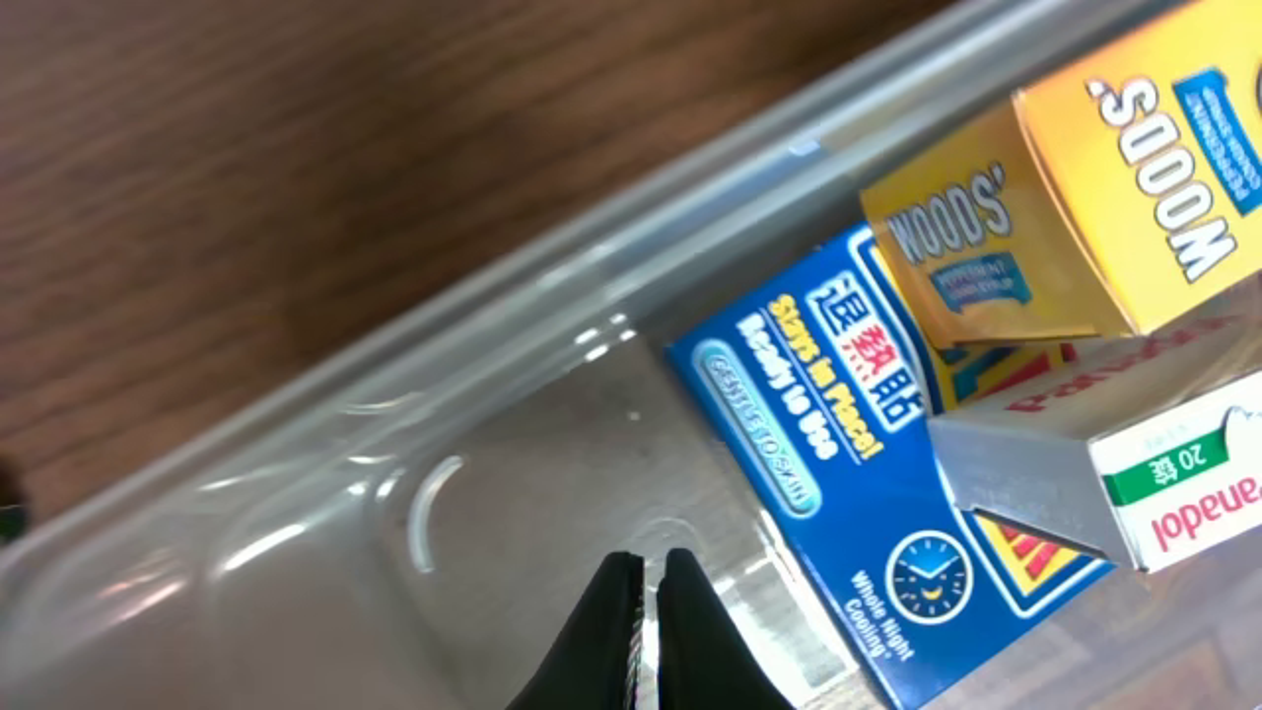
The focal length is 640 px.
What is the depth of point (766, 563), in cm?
17.5
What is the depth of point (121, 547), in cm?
16.3
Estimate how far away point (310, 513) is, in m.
0.167
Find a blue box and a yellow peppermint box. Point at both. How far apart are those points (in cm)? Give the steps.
Blue box: at (817, 377), depth: about 14.6 cm
Yellow peppermint box: at (1067, 223), depth: about 9.5 cm
Offset across the image: about 3.4 cm
Depth offset = 14.6 - 9.5 = 5.1 cm
Straight-line distance = sqrt(offset across the image^2 + depth offset^2) = sqrt(3.4^2 + 5.1^2) = 6.1 cm
